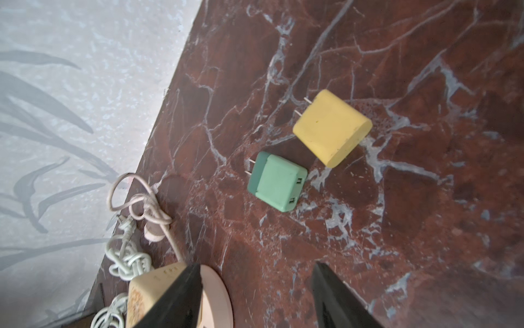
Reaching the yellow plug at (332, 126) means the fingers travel six centimetres right, five centimetres up and seven centimetres forward.
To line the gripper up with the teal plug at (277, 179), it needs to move two centimetres right.
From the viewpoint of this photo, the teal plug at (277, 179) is seventeen centimetres away.
